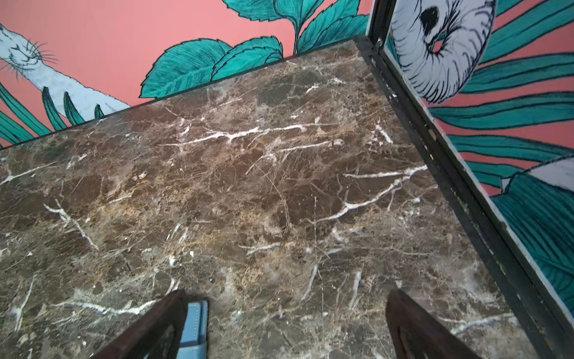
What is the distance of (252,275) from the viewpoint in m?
0.268

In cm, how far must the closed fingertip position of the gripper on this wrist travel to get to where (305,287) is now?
17.5

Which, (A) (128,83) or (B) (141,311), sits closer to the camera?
(B) (141,311)

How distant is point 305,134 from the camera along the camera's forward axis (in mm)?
343

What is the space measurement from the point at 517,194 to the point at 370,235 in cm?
19.6

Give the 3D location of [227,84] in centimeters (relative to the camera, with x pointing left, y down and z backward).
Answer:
(12.1, -19.9, -42.2)

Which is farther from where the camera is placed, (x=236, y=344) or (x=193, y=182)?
(x=193, y=182)

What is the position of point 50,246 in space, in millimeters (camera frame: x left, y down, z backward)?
(389, 93, -333)

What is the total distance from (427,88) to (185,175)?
456 mm

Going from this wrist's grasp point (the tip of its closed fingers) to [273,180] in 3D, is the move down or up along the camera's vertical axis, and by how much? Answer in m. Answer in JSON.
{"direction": "up", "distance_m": 0.058}

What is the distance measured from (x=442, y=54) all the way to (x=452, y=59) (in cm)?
2.2

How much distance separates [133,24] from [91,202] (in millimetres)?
305

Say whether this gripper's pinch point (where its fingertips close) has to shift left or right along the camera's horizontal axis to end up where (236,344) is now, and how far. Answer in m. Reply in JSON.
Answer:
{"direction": "left", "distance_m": 0.056}

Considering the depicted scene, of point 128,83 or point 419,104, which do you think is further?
point 128,83

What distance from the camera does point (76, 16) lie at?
0.334 metres

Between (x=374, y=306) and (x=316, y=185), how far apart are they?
0.525 ft

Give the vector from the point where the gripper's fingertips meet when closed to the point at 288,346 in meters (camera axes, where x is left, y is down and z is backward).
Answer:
(-0.006, 0.122, -0.138)

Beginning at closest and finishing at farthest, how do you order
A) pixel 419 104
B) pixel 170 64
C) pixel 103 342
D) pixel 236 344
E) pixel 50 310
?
pixel 236 344
pixel 103 342
pixel 50 310
pixel 419 104
pixel 170 64

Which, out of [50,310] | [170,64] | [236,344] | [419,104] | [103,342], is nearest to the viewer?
[236,344]

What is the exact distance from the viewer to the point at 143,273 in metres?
0.292

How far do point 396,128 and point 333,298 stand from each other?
0.836 ft

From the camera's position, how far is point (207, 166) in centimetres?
34.8

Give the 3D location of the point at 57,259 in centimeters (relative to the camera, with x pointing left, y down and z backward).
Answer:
(36.5, 10.9, -32.2)

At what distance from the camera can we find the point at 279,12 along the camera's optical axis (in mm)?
389

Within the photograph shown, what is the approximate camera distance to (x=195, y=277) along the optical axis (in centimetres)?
27.8

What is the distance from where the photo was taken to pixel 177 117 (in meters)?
0.407

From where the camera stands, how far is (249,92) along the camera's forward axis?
0.403 meters
